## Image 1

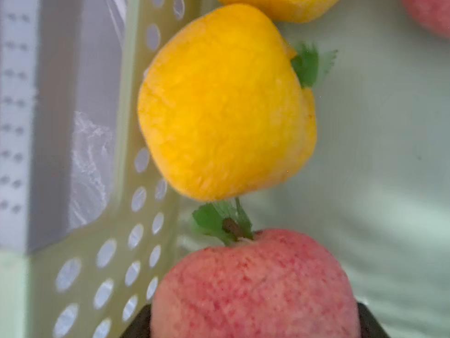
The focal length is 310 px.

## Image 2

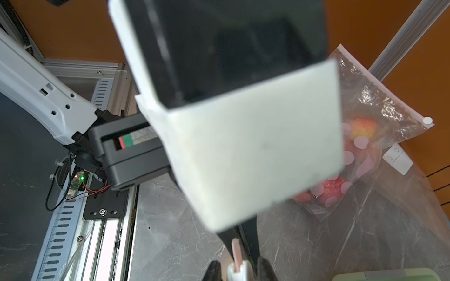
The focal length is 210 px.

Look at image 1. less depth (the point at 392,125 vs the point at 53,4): The point at 53,4.
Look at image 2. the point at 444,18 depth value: 514 millimeters.
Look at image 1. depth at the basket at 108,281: 124 millimeters.
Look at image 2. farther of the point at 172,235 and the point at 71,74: The point at 71,74.
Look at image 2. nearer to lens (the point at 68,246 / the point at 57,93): The point at 57,93.
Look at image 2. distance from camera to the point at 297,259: 410 millimeters.
